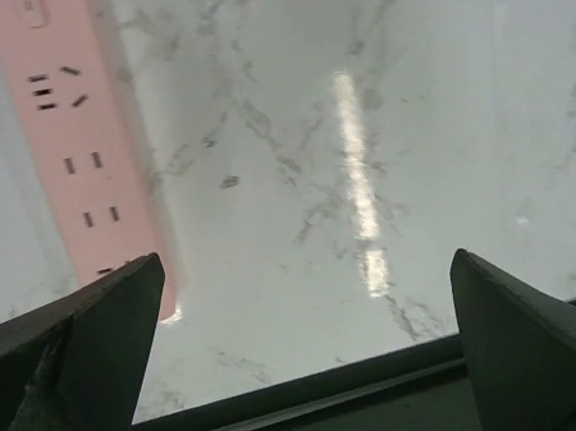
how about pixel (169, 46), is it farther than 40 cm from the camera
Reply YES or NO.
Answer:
NO
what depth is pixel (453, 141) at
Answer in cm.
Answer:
That's 30.1 cm.
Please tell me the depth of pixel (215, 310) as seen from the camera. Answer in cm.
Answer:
30.9 cm from the camera.
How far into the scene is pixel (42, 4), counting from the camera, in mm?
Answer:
Looks like 244 mm.
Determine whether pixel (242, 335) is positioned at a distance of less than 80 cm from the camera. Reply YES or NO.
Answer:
YES
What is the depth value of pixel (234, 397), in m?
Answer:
Close to 0.330 m.
